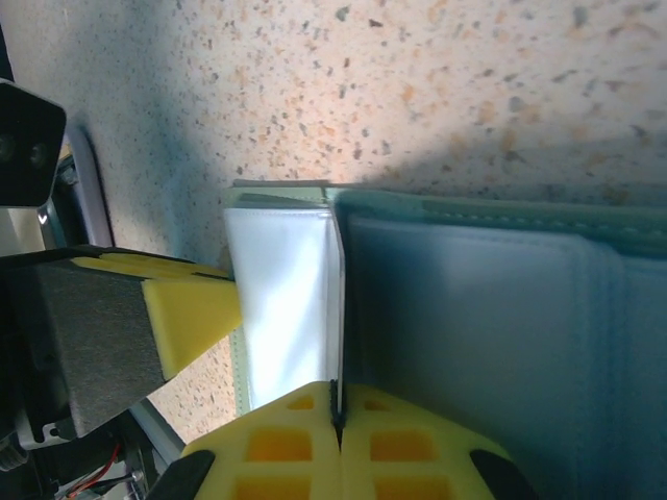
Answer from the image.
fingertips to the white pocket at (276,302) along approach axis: 0.052 m
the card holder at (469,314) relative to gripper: right: 0.028 m; up: 0.021 m; forward: 0.007 m
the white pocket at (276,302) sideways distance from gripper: left: 0.022 m
